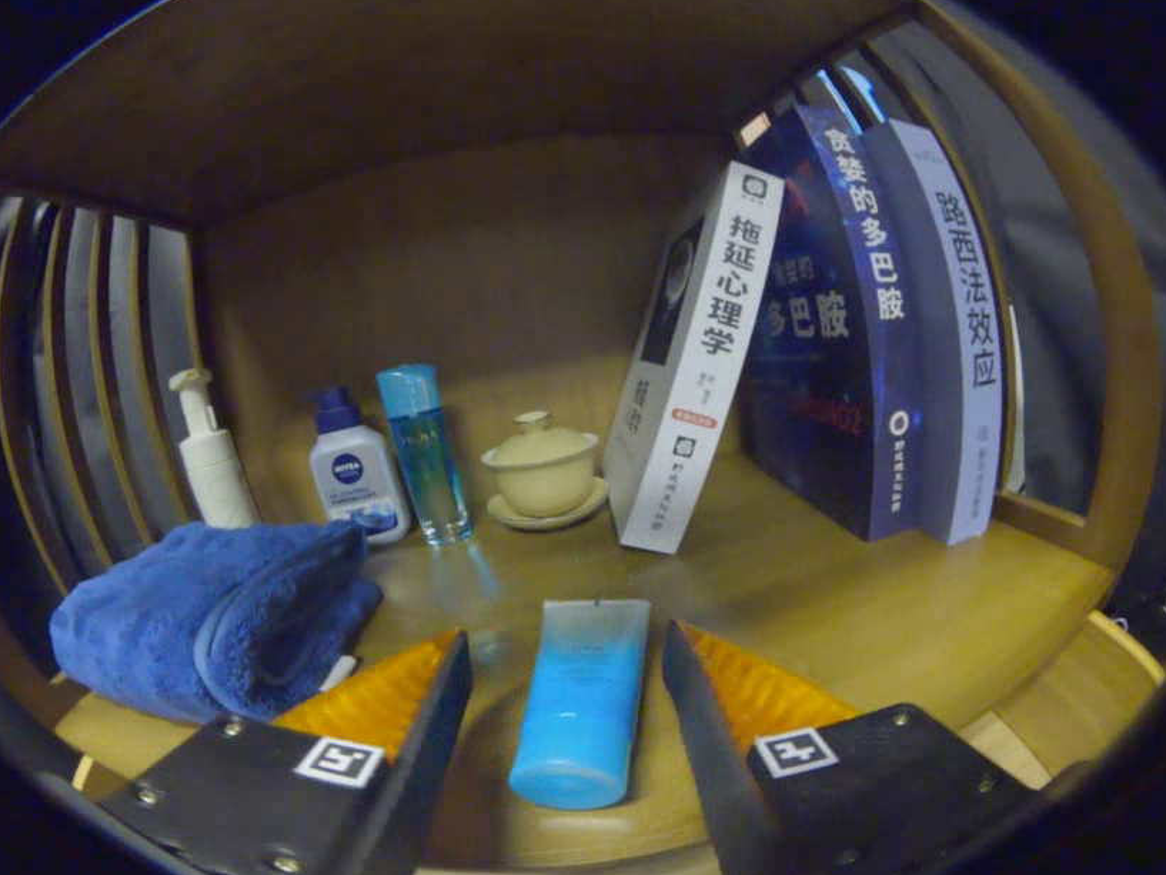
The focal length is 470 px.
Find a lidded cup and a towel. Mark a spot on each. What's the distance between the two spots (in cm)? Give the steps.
Lidded cup: pixel (541, 466), depth ≈ 28.6 cm
Towel: pixel (216, 615), depth ≈ 12.1 cm
Offset across the image ≈ 12.3 cm
Depth offset = 28.6 - 12.1 = 16.5 cm
Straight-line distance = √(offset across the image² + depth offset²) = √(12.3² + 16.5²) = 20.6 cm
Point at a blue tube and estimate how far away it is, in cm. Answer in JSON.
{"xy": [580, 701], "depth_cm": 11.3}
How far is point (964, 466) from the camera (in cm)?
16.5
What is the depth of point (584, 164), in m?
0.334
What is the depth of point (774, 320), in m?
0.269
